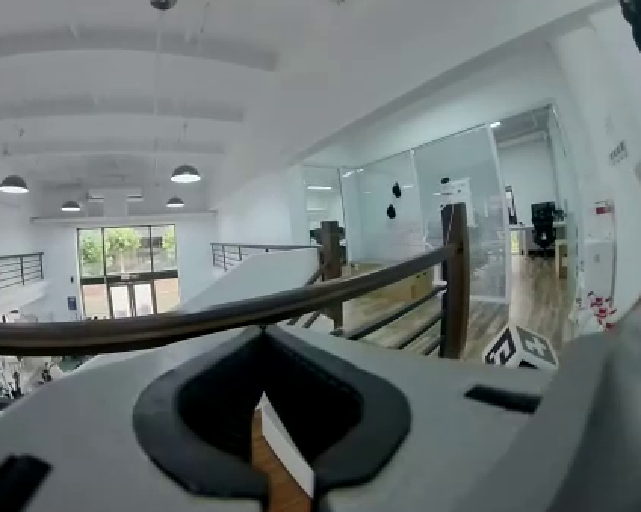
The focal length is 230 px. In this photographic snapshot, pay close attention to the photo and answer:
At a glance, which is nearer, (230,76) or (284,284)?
(284,284)

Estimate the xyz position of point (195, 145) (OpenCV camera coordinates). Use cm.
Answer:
(-304.1, -274.6, 465.3)

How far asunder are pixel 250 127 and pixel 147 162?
330.8cm

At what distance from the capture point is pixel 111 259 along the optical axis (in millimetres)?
5066

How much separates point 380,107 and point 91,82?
4.320 metres

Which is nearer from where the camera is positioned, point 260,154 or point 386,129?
point 386,129

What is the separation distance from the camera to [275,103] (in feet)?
10.075

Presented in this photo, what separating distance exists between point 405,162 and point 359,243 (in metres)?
1.869

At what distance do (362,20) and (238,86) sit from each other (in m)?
2.537

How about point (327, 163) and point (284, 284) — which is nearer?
point (284, 284)

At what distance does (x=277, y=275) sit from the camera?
2390 mm

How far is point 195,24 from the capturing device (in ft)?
5.413

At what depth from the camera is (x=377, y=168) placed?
4.423m

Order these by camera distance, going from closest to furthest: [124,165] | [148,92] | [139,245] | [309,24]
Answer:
[309,24] < [148,92] < [124,165] < [139,245]

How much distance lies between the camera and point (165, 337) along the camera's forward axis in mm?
456

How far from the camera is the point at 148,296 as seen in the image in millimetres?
5878

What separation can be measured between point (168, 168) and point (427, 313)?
689.8 cm

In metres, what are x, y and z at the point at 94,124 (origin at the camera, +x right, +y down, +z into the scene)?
(-4.445, -2.558, 2.619)

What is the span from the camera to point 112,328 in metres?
0.388

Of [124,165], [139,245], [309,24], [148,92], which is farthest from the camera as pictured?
[139,245]

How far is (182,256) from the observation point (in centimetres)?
610.8

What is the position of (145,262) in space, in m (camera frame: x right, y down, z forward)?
(-5.268, 0.379, 5.716)

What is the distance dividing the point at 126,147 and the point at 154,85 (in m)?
2.163
